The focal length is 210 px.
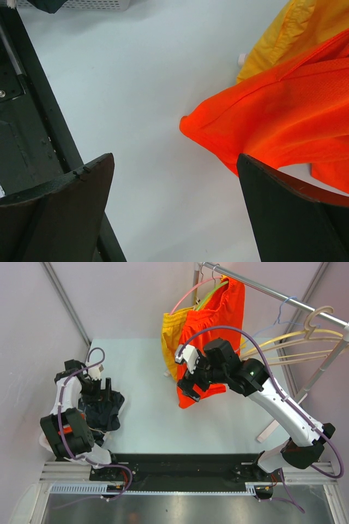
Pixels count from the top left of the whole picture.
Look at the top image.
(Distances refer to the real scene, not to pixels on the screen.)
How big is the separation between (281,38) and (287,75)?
108 mm

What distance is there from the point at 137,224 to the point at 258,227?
40.0 cm

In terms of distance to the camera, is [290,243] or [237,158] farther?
[237,158]

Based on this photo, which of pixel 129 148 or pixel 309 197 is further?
pixel 129 148

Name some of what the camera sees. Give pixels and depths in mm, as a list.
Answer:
- hanging orange shorts (289, 120): 237 mm

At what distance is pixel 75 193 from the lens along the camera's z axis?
93mm

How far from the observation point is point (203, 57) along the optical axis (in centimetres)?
49.5

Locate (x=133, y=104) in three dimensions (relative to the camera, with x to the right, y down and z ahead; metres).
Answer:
(-0.097, -0.061, 0.471)

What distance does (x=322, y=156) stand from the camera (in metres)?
0.379

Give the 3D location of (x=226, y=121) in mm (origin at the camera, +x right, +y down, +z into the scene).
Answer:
(82, -18, 354)

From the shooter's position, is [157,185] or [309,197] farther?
[157,185]

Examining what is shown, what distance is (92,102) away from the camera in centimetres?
46.1

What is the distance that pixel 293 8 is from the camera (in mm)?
240

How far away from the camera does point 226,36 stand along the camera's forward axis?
0.504 metres

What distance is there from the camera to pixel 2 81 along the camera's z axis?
43.0cm

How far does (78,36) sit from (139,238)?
460mm

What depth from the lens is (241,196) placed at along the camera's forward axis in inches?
19.33

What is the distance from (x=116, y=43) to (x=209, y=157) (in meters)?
0.330
